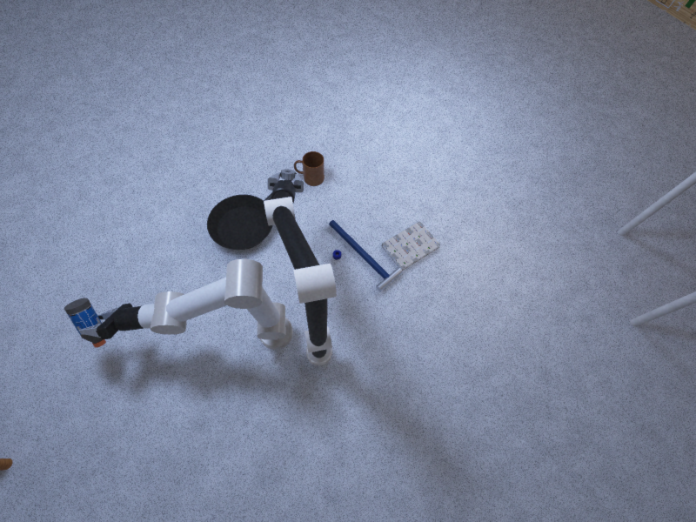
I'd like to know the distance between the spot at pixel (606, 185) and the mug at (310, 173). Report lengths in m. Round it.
~1.3 m
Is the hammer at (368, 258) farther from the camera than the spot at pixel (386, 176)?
No
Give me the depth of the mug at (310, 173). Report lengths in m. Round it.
~1.4 m
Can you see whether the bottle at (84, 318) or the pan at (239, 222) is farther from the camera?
The pan
